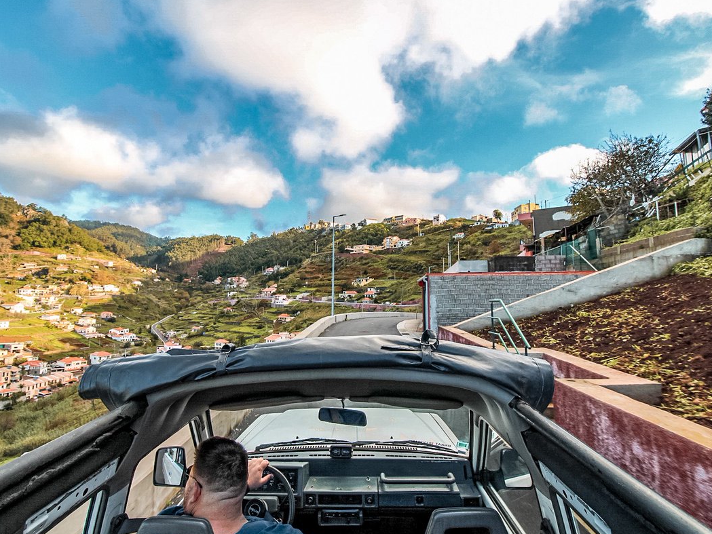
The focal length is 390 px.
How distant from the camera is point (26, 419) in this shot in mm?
20092

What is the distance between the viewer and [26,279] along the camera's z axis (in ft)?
134

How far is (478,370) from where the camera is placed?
1869 millimetres

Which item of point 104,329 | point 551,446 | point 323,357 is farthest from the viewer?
point 104,329

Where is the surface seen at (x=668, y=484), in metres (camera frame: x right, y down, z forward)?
(2.64, 1.85, 3.40)

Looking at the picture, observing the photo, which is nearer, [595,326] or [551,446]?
[551,446]

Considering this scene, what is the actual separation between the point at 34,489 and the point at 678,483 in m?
4.37

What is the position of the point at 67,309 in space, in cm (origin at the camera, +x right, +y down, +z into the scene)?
(-2963, 434, 3885)

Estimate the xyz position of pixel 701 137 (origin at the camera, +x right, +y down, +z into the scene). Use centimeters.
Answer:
(3303, -1239, 3878)

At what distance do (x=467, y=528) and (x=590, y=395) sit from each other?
3296 mm

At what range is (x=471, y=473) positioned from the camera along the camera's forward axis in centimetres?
312

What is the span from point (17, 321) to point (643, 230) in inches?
1819

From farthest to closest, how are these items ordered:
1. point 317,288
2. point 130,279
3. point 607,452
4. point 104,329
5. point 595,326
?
point 317,288 > point 130,279 > point 104,329 > point 595,326 > point 607,452

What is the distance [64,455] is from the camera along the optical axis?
144cm

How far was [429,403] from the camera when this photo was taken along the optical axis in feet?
8.06

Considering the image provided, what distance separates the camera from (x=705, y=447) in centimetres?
302

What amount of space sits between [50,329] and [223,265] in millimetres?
22144

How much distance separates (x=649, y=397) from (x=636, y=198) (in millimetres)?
24603

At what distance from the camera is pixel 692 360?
5453mm

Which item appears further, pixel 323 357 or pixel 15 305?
pixel 15 305

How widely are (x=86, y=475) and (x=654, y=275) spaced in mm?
13111

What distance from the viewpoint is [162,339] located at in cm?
3077
